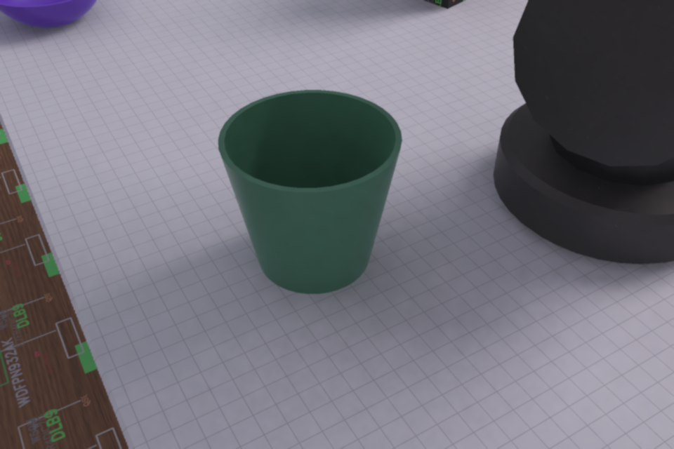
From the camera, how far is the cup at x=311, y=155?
About 37.6 cm from the camera.
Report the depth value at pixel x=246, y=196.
It's 31.2 cm away.
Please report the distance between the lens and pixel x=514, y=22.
It's roughly 60.2 cm from the lens.
